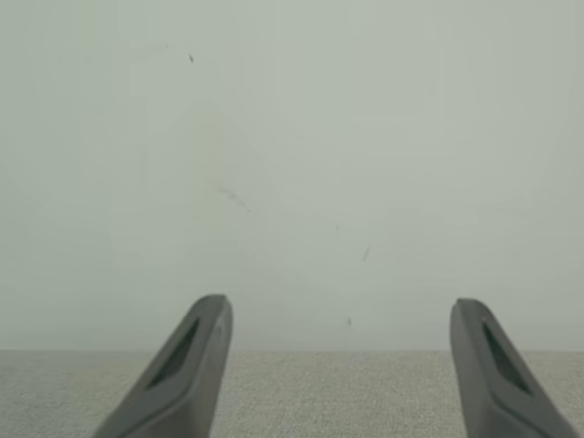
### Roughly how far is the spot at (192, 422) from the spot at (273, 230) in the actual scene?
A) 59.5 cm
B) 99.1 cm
A) 59.5 cm

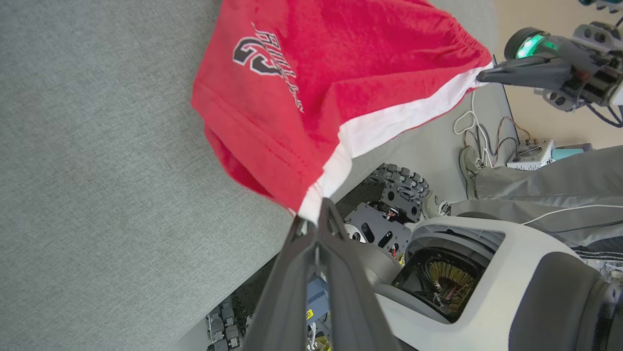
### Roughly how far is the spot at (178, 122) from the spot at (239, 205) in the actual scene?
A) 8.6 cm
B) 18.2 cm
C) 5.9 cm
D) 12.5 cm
A) 8.6 cm

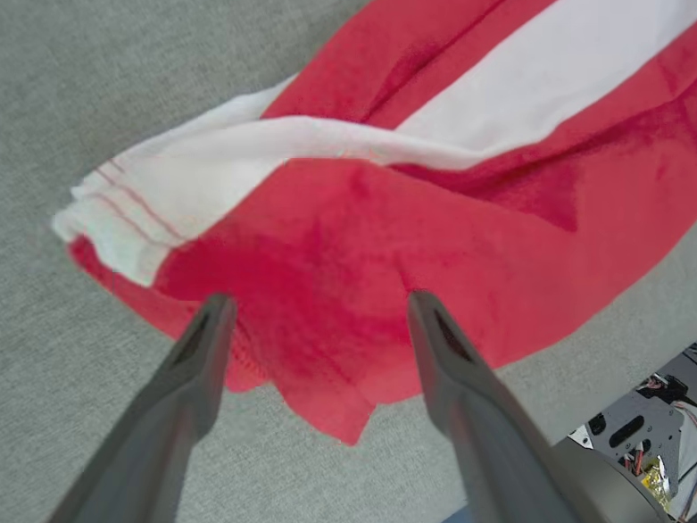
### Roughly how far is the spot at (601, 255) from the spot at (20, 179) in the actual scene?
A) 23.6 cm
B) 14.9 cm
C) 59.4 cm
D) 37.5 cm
A) 23.6 cm

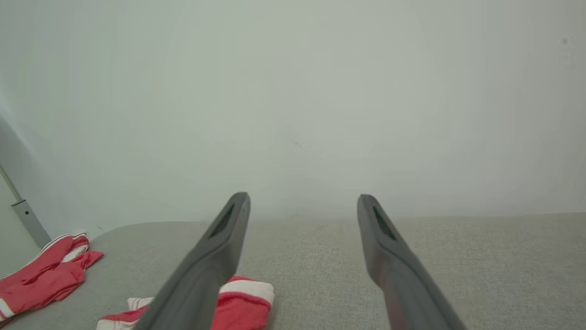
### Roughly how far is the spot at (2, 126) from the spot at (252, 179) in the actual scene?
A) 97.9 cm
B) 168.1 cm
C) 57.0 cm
A) 97.9 cm

